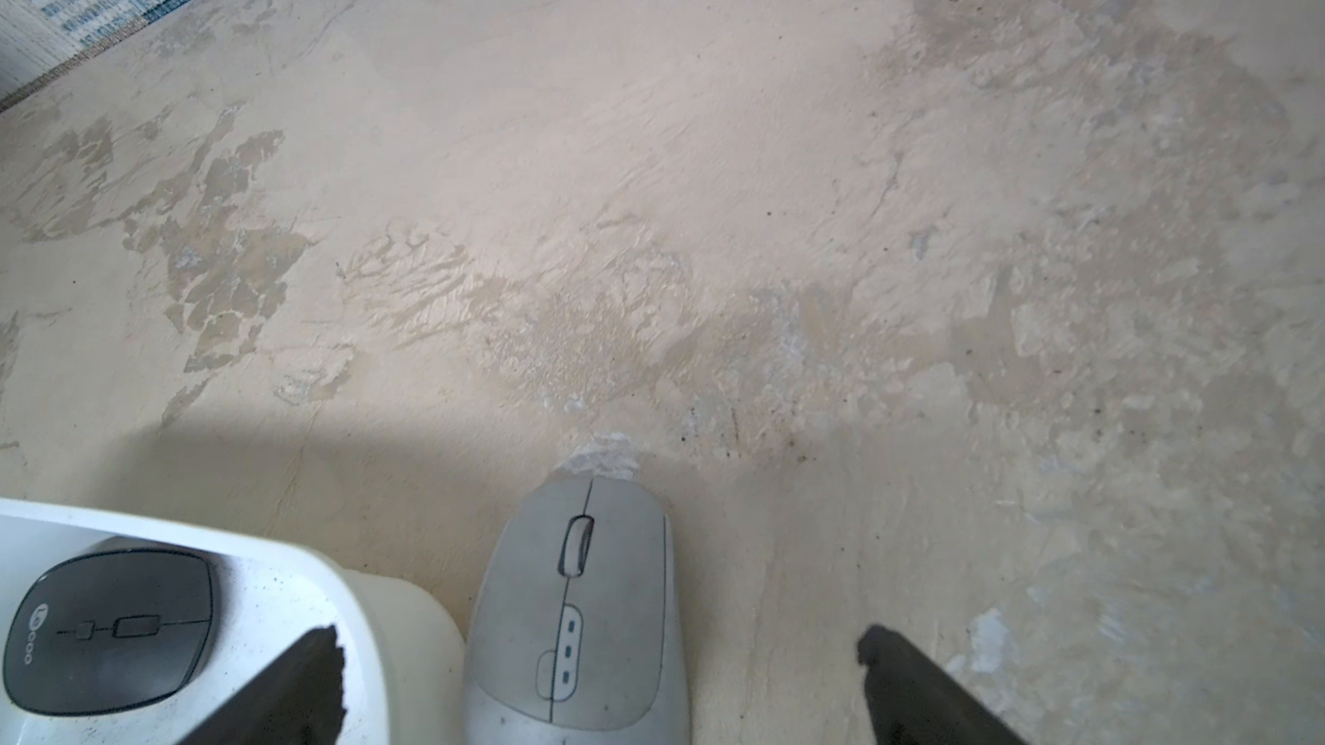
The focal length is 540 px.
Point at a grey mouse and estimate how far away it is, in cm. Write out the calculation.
Pixel: (577, 631)
Opposite edges: (466, 660), (683, 660)
Size in the image = 683 - 466 = 217 px
Physical size ≈ 6.3 cm
Distance from the camera = focal length · physical size / size in the image = 540 · 6.3 / 217 = 15.7 cm
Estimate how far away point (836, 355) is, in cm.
19.1
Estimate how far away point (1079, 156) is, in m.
0.187
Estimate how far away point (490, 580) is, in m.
0.170
